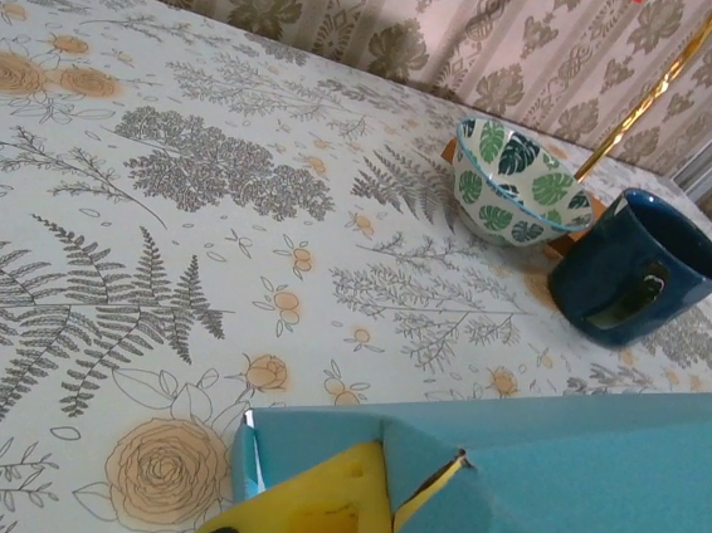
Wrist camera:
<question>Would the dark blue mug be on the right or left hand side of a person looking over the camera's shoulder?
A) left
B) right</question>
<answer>B)</answer>
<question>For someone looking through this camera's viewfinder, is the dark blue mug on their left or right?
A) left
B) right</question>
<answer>B)</answer>
